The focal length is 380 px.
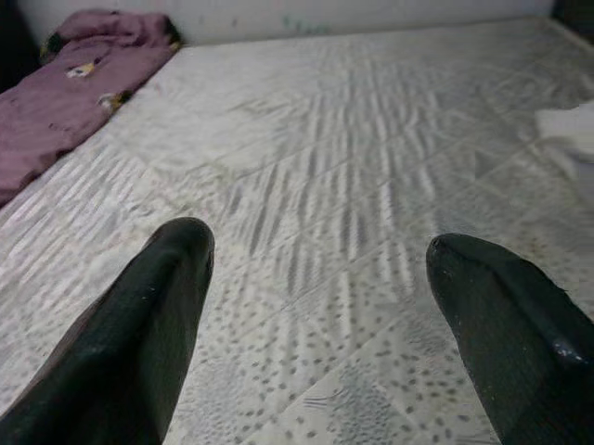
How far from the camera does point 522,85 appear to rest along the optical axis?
88.4cm

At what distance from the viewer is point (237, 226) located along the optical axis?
2.002 ft

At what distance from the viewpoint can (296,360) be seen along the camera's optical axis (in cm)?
42.7

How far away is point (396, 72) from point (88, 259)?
0.865m

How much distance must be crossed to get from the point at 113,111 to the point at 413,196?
2.737 feet

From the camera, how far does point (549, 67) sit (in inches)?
36.99

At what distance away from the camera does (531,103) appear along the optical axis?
0.822m

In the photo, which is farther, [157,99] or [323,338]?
[157,99]

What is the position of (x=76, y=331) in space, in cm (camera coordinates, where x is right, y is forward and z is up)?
(-3.7, 6.2, -1.8)

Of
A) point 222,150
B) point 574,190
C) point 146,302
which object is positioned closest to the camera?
point 146,302

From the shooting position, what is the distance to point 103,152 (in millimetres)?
856

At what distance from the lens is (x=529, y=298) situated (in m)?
0.066

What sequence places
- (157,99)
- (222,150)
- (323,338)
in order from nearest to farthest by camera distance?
(323,338)
(222,150)
(157,99)

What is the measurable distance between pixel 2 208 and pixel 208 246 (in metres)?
0.845

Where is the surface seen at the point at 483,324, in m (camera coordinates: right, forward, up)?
(0.038, 0.078, -0.021)

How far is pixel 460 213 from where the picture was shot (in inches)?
22.93

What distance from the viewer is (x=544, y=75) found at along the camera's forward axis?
910 millimetres

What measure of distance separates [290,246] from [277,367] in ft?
0.629

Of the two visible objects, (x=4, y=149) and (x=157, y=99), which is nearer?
(x=4, y=149)

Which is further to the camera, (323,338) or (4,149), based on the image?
(4,149)

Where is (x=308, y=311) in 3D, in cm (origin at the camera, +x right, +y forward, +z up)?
(1.2, 47.5, -11.3)

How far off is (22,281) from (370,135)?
0.669 m

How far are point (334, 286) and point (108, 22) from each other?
1.341 metres
